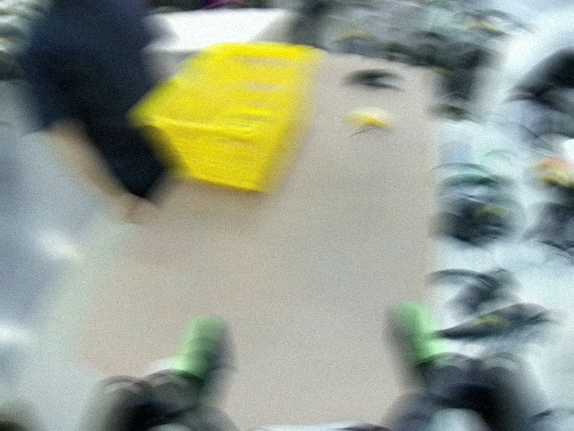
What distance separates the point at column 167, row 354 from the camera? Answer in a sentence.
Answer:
The camera depth at the point at column 167, row 354 is 18.6 in.
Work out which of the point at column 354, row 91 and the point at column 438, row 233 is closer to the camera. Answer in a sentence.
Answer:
In the comparison between the point at column 354, row 91 and the point at column 438, row 233, the closer to the camera is the point at column 438, row 233.
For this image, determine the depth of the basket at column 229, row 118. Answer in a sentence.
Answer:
Judging by eye, the basket at column 229, row 118 is 32.6 in from the camera.
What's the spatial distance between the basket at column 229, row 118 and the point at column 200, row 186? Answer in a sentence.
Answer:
A straight line from the basket at column 229, row 118 to the point at column 200, row 186 would be 9.6 in long.
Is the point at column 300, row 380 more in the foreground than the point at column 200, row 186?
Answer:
Yes
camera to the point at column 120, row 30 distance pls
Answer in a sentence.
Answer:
From where the picture was taken, the point at column 120, row 30 is about 22.9 in away.
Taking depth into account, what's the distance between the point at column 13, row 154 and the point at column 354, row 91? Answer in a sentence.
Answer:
The distance separating the point at column 13, row 154 and the point at column 354, row 91 is roughly 110.7 in.
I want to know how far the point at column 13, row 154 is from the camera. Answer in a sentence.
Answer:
The camera sees the point at column 13, row 154 at a depth of 81.2 in.
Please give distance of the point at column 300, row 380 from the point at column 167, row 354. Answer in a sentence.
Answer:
The Euclidean distance from the point at column 300, row 380 to the point at column 167, row 354 measures 8.5 in.
